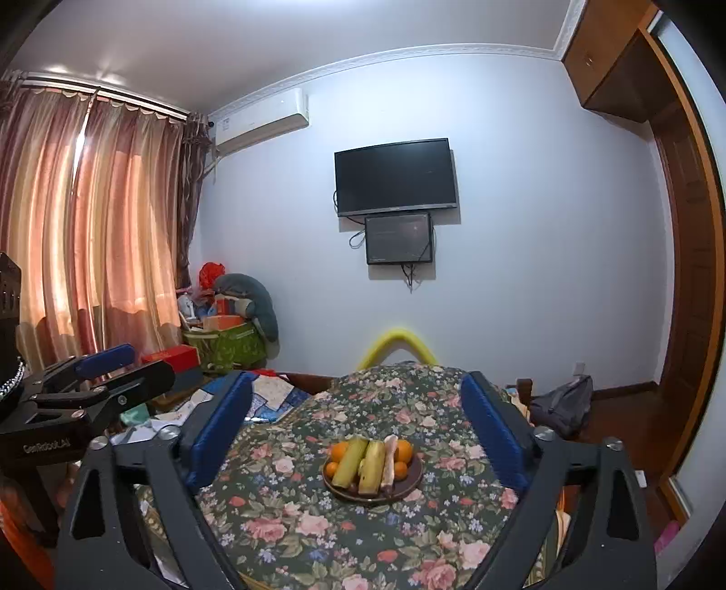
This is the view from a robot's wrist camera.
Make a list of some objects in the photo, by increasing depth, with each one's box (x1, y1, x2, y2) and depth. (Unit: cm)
brown round plate: [322, 454, 423, 505]; 41.6 cm
orange fruit: [394, 461, 408, 481]; 45.3 cm
orange fruit: [394, 439, 413, 465]; 48.7 cm
orange fruit: [330, 441, 349, 463]; 50.0 cm
gray bag: [529, 375, 593, 439]; 111.7 cm
black wall-mounted television: [335, 138, 457, 217]; 151.4 cm
small black monitor: [365, 212, 433, 265]; 160.1 cm
white air conditioner: [216, 88, 309, 156]; 165.0 cm
green bag: [183, 322, 266, 374]; 168.4 cm
yellow foam tube: [357, 328, 437, 370]; 170.2 cm
red plastic bag: [199, 262, 226, 290]; 209.7 cm

